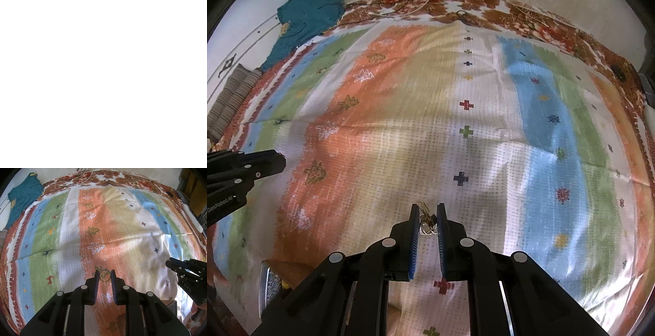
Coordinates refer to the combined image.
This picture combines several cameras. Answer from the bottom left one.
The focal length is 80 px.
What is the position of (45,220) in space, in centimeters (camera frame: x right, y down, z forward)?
(-24.1, -13.1, 23.6)

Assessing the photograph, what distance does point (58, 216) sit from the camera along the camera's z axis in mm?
246

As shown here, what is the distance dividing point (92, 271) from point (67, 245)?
0.099 meters

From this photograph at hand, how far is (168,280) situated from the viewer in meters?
0.182

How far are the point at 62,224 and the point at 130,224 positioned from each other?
0.231m

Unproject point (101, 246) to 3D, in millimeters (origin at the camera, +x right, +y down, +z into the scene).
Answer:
(-10, -17, 201)

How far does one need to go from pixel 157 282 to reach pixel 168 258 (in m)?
0.097

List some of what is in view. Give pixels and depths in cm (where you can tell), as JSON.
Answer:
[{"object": "thin ring", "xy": [105, 276]}, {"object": "striped bedspread", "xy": [72, 240], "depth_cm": 21.4}, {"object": "blanket", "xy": [116, 232], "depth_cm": 22.9}]

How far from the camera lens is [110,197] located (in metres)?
0.313

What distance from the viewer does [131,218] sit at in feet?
0.864

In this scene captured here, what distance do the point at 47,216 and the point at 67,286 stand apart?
0.974 feet

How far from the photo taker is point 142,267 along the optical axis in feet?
0.656

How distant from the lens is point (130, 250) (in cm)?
21.6

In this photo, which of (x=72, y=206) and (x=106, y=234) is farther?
(x=72, y=206)

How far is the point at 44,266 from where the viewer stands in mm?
171

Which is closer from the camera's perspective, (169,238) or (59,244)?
(59,244)

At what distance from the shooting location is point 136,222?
257 mm

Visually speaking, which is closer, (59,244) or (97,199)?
(59,244)
